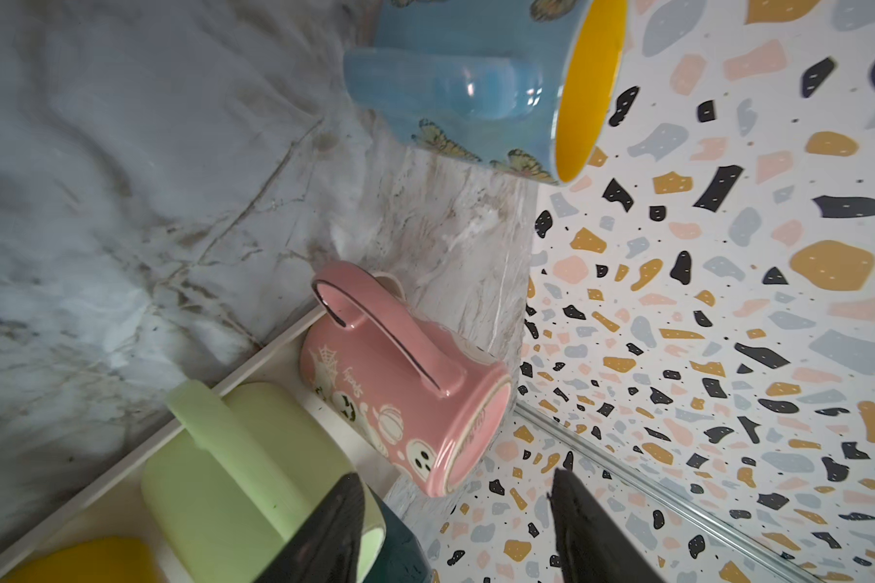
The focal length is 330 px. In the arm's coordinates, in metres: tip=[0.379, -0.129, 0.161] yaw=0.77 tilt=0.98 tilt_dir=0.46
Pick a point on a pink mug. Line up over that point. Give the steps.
Pink mug: at (393, 384)
Going straight down, the gripper lands at: (201, 293)
Error right in the image ≈ 0.039 m
Error up in the image ≈ -0.050 m
Image right, in the arm's axes = (cos(yaw), sin(yaw)) = (cos(0.77), sin(0.77)) = (0.718, 0.696)
Image up, in the arm's axes = (-sin(yaw), cos(yaw)) = (-0.696, 0.718)
Move = error right × image right + error up × image up = 0.039 × (0.718, 0.696) + (-0.050) × (-0.696, 0.718) = (0.063, -0.009) m
Goal = tip + move = (0.379, -0.129) + (0.063, -0.009) = (0.442, -0.138) m
Distance to move = √(0.063² + (-0.009)²) = 0.064 m
Already lined up (within 0.02 m)? 0.064 ≥ 0.02, so no
